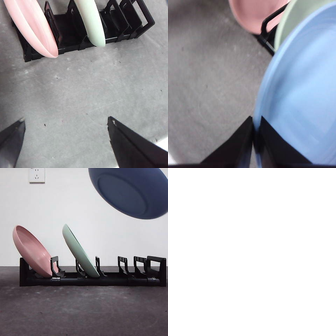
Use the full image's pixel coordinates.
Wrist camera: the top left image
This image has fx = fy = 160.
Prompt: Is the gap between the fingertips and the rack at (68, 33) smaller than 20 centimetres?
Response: No

